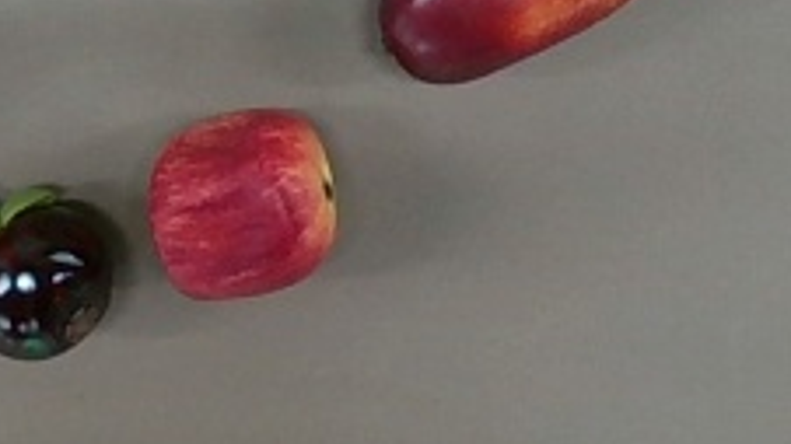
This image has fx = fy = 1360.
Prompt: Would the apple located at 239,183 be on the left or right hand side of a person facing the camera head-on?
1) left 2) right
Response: 2)

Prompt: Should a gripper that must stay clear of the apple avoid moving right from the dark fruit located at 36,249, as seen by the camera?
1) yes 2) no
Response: 1)

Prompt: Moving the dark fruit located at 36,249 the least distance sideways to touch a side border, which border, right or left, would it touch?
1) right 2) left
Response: 2)

